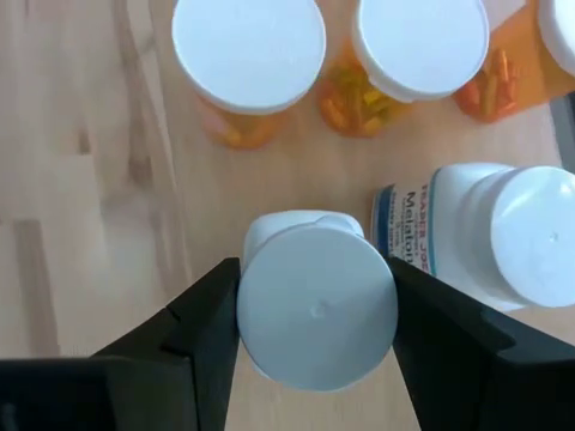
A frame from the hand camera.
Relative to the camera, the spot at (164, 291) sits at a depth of 304 millimetres.
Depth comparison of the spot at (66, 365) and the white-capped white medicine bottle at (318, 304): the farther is the white-capped white medicine bottle at (318, 304).
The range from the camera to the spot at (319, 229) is 91 millimetres.
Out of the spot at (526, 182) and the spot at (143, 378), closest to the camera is the spot at (143, 378).
